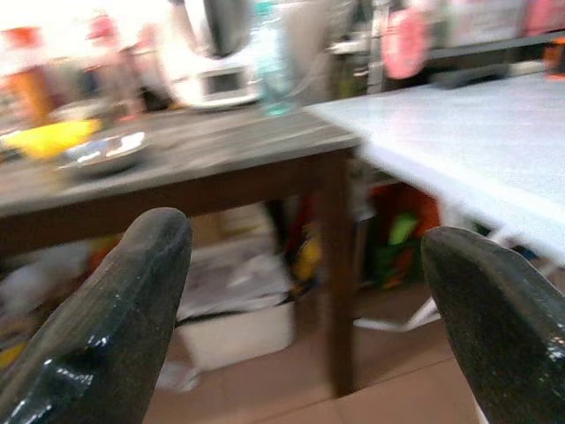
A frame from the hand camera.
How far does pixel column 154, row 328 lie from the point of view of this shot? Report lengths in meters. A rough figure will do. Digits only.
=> 0.07
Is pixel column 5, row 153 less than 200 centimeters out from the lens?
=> Yes
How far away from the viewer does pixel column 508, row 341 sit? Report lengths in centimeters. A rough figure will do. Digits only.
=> 7
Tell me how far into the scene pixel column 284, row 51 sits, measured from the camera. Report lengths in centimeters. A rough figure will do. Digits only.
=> 75
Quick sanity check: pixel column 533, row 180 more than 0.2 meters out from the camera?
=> Yes
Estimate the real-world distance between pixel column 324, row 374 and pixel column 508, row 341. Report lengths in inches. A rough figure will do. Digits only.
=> 40
